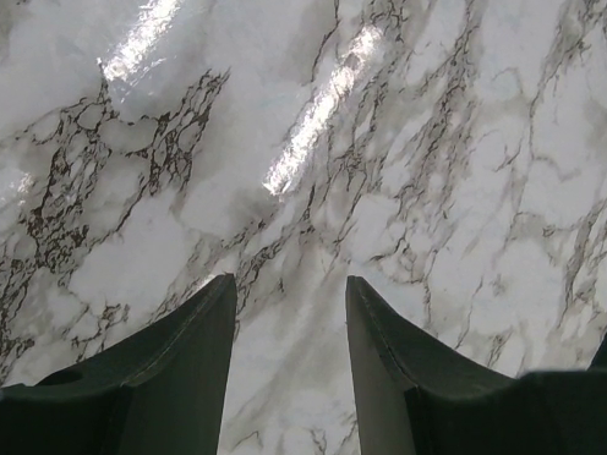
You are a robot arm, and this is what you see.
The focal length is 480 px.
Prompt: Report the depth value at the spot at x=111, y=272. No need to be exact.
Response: The z-distance from the camera to the spot at x=111, y=272 is 22cm.

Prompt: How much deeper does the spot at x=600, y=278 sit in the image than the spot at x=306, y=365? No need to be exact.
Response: Subtracting the depth of the spot at x=306, y=365 from that of the spot at x=600, y=278 gives 11cm.

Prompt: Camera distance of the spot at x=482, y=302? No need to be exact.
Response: The estimated depth of the spot at x=482, y=302 from the camera is 33cm.

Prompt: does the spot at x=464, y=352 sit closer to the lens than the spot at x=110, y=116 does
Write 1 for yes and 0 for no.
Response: 0

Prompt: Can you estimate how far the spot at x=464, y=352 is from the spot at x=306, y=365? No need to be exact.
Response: The spot at x=306, y=365 and the spot at x=464, y=352 sit about 12cm from each other.

